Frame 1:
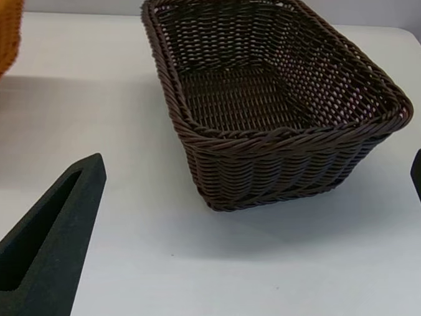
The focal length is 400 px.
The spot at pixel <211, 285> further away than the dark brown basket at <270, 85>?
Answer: No.
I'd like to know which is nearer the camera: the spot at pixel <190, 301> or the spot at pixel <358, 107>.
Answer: The spot at pixel <190, 301>.
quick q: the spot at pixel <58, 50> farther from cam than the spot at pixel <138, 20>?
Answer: No.
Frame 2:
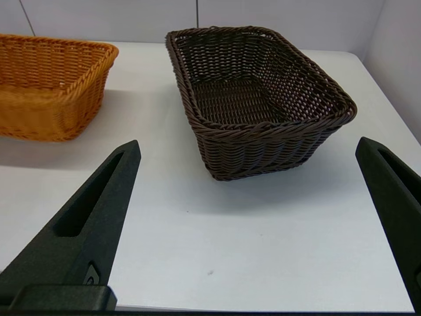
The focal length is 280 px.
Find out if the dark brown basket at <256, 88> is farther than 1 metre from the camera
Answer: No.
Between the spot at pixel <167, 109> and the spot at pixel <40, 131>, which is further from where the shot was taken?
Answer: The spot at pixel <167, 109>.
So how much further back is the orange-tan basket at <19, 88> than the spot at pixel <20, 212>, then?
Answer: 0.190 metres.
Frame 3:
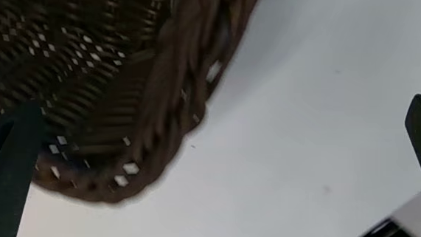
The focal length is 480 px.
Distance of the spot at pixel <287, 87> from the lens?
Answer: 0.272 metres.
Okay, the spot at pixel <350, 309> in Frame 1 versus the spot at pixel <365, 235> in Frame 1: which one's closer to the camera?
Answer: The spot at pixel <350, 309> in Frame 1.
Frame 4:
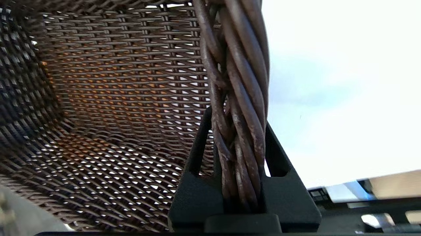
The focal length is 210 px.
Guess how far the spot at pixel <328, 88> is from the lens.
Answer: 0.284 metres.
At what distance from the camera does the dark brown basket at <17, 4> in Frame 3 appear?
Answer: 0.266 metres.
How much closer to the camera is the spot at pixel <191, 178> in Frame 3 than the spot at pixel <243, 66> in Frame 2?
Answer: 0.203 metres.
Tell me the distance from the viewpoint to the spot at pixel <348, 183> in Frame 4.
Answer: 0.300 metres.
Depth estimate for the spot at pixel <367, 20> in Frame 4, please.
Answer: 0.249 metres.
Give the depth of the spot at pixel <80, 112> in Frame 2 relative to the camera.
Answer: 0.380 metres.
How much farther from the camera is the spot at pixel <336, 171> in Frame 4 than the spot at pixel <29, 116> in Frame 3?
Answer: 0.192 metres.
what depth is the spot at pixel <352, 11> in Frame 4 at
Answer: 0.253 metres.
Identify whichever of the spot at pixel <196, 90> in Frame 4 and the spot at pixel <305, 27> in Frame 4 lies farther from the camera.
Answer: The spot at pixel <305, 27> in Frame 4.
